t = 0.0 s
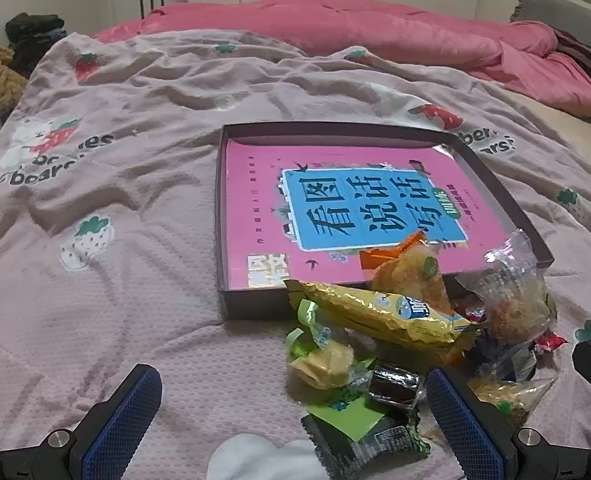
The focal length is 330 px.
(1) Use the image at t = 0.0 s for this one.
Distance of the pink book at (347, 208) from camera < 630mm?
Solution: yes
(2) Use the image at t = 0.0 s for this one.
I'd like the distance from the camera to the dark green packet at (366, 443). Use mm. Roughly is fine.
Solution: ~151mm
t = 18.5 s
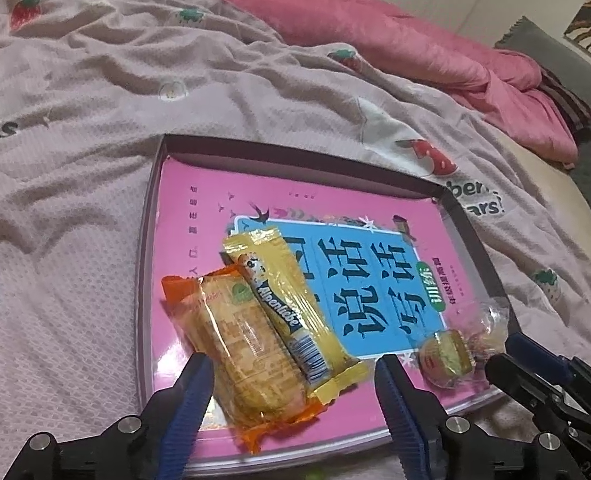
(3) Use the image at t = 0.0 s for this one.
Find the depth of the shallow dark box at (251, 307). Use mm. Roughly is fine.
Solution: ~209mm
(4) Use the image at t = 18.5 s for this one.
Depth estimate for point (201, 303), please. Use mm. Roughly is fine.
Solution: ~163mm
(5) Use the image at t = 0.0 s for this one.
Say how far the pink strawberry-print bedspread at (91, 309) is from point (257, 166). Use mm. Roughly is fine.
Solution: ~214mm
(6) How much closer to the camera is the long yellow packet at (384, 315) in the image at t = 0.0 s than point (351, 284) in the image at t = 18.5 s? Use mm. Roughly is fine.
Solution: 67mm
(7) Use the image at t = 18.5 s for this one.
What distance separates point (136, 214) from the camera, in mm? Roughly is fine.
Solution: ~209mm
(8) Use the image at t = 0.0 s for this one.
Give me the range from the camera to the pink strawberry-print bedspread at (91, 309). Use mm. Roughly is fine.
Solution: ~204mm
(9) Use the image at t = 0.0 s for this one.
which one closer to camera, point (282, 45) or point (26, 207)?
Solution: point (26, 207)
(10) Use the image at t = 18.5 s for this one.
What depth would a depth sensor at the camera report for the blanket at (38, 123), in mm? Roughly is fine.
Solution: ~209mm
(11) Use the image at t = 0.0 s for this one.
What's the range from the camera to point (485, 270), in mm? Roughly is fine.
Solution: ~177mm
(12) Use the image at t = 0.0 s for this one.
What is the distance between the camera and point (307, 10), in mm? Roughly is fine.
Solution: ~717mm
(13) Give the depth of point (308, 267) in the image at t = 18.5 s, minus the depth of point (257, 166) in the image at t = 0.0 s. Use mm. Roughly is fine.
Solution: -103mm
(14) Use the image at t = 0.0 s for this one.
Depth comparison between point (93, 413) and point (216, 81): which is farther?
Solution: point (216, 81)
